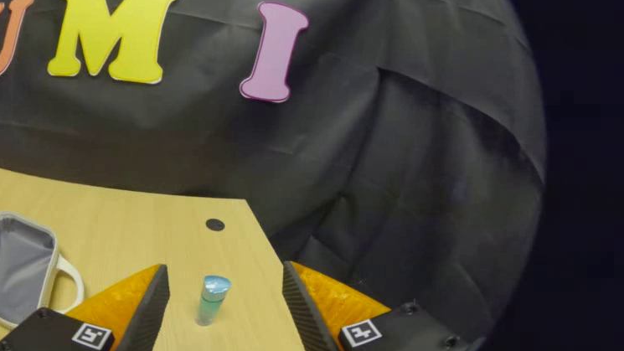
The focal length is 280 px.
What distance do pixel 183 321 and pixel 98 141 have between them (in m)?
0.566

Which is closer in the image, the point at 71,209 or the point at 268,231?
the point at 71,209

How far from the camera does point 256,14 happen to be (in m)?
0.622

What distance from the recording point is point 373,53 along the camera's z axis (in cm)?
92.6

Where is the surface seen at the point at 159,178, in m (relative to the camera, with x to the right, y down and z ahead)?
(-0.440, 0.010, 0.715)

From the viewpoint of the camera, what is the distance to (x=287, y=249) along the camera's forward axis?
1206 mm

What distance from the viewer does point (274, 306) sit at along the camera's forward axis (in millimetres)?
541

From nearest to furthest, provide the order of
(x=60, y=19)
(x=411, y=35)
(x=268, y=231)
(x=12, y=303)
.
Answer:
(x=12, y=303) < (x=60, y=19) < (x=411, y=35) < (x=268, y=231)

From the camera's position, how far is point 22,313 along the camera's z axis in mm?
187

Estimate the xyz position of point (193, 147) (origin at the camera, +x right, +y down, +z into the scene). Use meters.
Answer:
(-0.327, -0.094, 0.718)

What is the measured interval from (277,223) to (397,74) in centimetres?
79.1

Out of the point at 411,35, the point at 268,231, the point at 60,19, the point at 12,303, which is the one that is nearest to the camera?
the point at 12,303

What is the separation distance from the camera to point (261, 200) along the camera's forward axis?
3.163 feet

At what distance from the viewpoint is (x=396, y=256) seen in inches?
38.20

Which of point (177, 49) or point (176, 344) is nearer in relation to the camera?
point (176, 344)

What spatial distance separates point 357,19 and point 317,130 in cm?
48.4

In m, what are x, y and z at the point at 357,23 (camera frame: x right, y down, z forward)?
(0.208, -0.590, 0.838)

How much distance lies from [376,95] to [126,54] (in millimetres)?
845

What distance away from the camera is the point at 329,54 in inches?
32.74

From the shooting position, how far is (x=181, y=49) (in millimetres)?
564

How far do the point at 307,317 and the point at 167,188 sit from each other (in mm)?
776

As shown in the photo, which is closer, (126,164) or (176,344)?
(176,344)

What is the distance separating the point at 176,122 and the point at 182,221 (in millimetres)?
307
